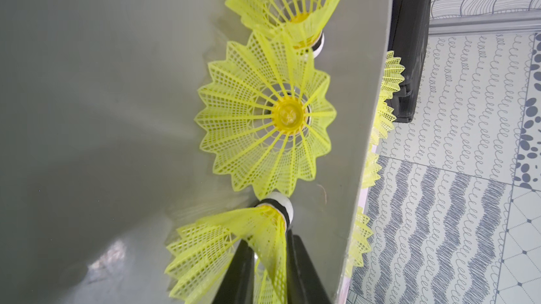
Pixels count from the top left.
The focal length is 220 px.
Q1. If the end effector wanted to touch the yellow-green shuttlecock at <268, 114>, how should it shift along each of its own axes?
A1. 0.2 cm left; 3.7 cm up; 5.2 cm forward.

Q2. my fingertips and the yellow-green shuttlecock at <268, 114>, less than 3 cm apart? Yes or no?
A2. No.

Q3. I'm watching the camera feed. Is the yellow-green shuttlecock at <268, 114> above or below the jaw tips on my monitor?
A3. Above.

